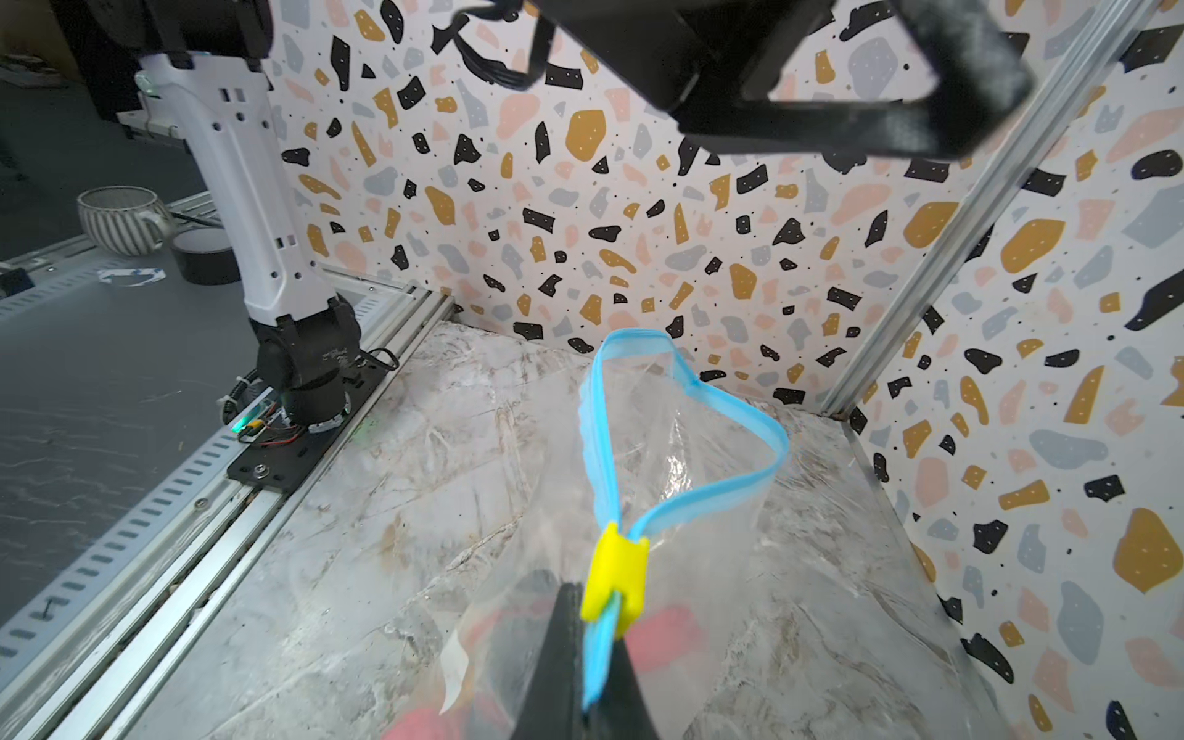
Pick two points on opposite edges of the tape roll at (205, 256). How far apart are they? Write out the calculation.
Actual size ≈ 9.9 cm
Edge pixels: (194, 227), (213, 285)
Apparent size = √((213 - 194)² + (285 - 227)²) = 61 px
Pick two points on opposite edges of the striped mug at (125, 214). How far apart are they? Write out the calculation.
Actual size ≈ 11.1 cm
Edge pixels: (125, 185), (125, 256)
Apparent size = 256 - 185 = 71 px
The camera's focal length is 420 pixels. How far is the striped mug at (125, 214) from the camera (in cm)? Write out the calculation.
Depth = focal length · actual size / apparent size = 420 · 11.1 / 71 = 65.7 cm
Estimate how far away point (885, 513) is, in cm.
59.2
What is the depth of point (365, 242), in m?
0.717
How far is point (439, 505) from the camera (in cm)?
45.0
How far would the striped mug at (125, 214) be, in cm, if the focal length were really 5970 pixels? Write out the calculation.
Depth = focal length · actual size / apparent size = 5970 · 11.1 / 71 = 933.3 cm
